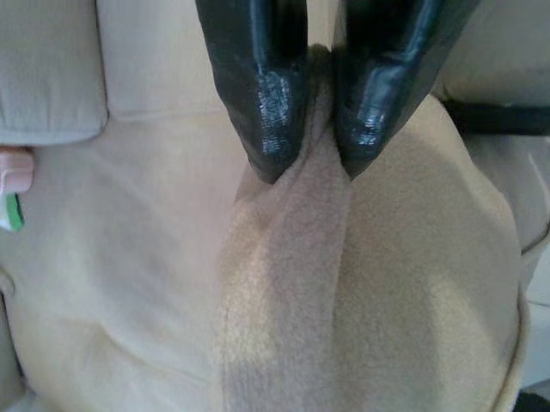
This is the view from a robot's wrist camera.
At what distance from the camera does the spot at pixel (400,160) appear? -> Its depth is about 11.7 cm.
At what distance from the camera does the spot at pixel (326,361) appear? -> Its depth is about 7.3 cm.
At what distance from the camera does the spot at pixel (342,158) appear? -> Its depth is about 7.4 cm.
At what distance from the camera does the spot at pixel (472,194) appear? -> Its depth is about 13.7 cm.
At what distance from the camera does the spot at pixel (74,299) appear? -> Its depth is about 46.4 cm.
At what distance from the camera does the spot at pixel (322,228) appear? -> Its depth is about 7.2 cm.
